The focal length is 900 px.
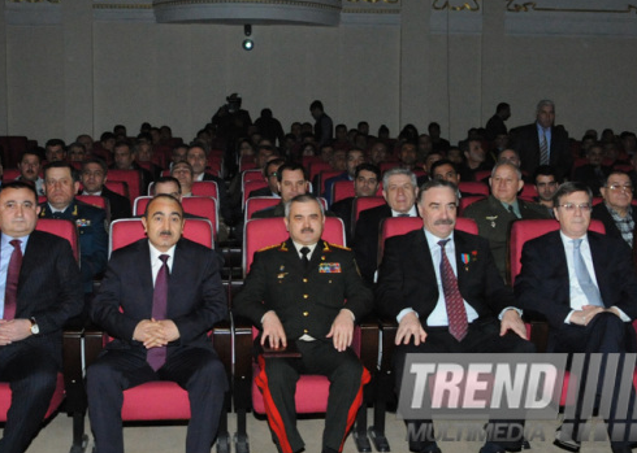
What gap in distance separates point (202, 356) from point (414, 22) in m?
11.1

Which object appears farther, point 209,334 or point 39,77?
point 39,77

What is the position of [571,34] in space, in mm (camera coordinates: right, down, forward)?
(3944, -3001, 13992)

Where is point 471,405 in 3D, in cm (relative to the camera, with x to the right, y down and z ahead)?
(59, 69, 342)

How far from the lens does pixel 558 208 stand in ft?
12.3

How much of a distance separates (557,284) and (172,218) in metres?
1.59

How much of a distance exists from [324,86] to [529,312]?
36.5 feet

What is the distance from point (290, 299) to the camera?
3.60m

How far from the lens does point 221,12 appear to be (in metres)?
11.9

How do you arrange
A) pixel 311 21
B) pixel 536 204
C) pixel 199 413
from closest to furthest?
pixel 199 413 < pixel 536 204 < pixel 311 21

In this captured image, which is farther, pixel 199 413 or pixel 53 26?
pixel 53 26

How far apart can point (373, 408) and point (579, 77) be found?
11.5m

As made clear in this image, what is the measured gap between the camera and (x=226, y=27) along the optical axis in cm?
1432

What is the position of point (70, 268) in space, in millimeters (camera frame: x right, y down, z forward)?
(-987, 167, 3629)

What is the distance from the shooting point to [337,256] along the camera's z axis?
3.69 metres

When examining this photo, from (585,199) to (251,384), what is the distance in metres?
1.57

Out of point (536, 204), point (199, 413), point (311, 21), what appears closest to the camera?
point (199, 413)

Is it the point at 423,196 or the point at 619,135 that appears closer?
the point at 423,196

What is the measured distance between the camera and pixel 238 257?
5576 millimetres

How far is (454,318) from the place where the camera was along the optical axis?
11.8 feet

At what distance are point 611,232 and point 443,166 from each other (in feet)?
3.57

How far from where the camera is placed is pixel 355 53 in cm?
1417

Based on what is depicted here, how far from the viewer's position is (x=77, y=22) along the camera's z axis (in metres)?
13.6
